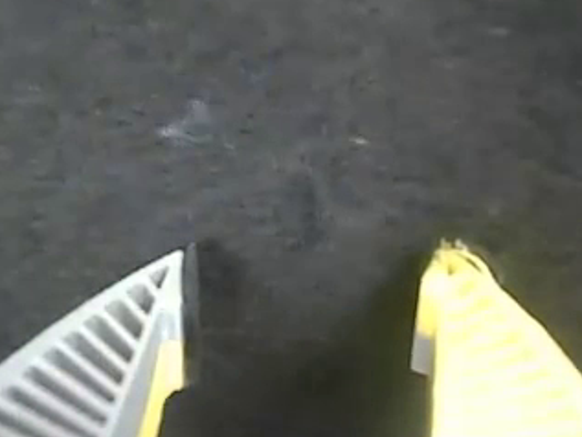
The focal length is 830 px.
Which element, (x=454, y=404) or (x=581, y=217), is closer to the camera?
(x=454, y=404)

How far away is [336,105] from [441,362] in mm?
35

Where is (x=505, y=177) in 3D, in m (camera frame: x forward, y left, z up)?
(0.118, -0.030, 0.006)

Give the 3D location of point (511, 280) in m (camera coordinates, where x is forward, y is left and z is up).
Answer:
(0.124, -0.032, -0.009)

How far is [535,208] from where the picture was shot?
0.120m

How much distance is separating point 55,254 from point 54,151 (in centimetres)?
1.5

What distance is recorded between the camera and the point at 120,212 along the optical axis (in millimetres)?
117

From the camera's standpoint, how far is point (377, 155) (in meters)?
0.114

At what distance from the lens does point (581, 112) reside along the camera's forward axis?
4.62 inches

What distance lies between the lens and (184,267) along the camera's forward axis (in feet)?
0.384

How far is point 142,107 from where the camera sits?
11.1 centimetres

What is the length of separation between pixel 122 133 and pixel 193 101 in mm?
11

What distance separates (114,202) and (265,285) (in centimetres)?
2.5

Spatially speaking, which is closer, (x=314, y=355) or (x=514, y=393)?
(x=514, y=393)

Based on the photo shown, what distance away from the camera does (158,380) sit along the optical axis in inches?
4.20

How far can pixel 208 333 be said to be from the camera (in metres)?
0.125

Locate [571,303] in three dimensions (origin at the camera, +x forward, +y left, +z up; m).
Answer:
(0.127, -0.041, -0.012)

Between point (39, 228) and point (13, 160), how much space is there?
0.011 metres

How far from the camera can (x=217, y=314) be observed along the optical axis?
124 mm

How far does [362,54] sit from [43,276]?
0.055 metres
